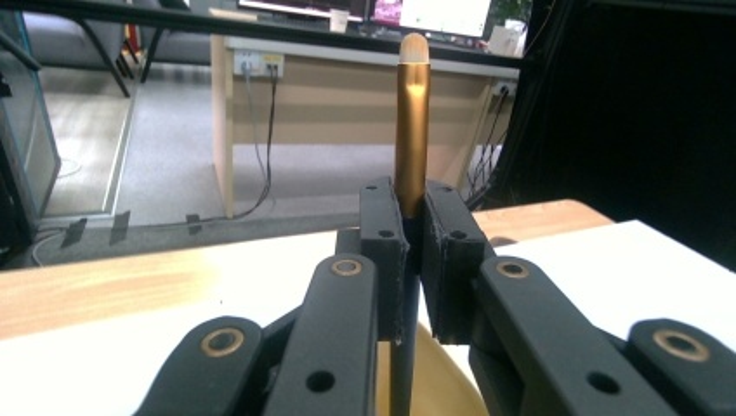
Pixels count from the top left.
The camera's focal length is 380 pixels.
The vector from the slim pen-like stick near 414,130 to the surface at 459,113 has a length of 181 cm.
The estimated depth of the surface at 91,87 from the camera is 283 cm.
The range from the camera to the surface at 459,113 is 180 cm.
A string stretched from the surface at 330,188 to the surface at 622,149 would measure 131 cm.
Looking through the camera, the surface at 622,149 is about 116 cm away.
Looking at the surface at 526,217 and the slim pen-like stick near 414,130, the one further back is the surface at 526,217.
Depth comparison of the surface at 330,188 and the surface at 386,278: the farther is the surface at 330,188.
